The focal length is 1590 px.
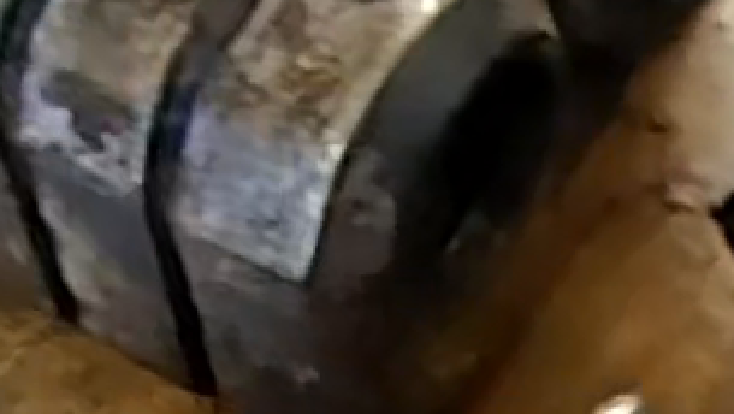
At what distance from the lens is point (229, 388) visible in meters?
0.86

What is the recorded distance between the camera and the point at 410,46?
717 millimetres

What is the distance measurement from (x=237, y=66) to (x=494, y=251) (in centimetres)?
22.9

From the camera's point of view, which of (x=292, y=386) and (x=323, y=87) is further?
(x=292, y=386)

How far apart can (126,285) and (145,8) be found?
0.16 m

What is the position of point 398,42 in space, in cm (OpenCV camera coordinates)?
(1.4, -7.5, 72.1)

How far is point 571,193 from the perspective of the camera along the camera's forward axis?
3.132ft

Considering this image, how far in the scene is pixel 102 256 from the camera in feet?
2.69

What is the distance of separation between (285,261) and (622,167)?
318mm

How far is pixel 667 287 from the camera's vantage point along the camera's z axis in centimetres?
93.1

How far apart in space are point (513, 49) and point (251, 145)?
0.14m

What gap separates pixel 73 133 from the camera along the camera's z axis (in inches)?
30.52

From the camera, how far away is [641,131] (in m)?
0.99

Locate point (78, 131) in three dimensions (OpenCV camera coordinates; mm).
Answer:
(-141, -37, 774)

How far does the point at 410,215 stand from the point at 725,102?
0.35 metres

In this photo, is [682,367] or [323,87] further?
[682,367]

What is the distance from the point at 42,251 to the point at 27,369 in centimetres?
8.4

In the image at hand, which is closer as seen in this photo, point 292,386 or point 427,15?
point 427,15

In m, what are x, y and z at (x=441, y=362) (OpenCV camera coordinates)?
(0.042, 0.087, 0.894)

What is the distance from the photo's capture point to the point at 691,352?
2.931 ft

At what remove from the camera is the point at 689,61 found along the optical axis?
3.414 ft
